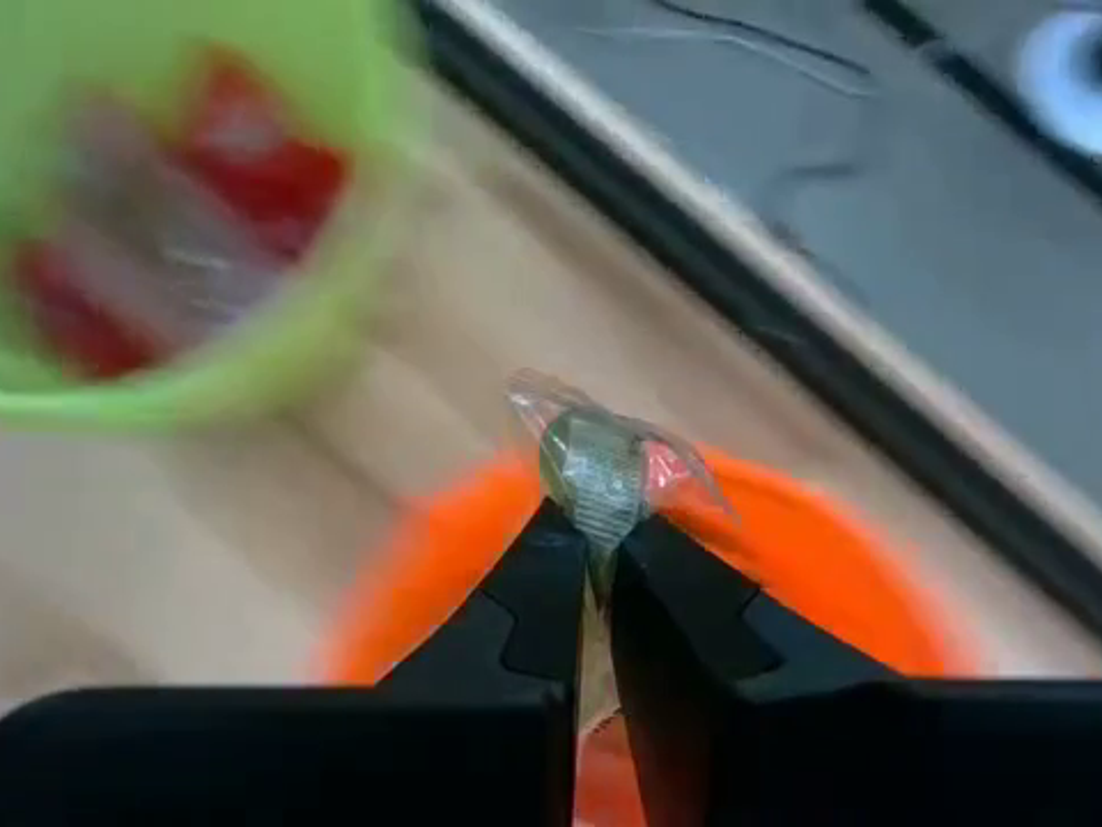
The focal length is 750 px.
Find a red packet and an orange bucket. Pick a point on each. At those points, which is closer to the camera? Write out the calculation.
Red packet: pixel (272, 173), depth ≈ 24.8 cm
Orange bucket: pixel (455, 520), depth ≈ 15.3 cm
Depths: 15.3 < 24.8
Closer: orange bucket
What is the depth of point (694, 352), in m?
0.29
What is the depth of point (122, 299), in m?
0.24
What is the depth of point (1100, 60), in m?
1.42
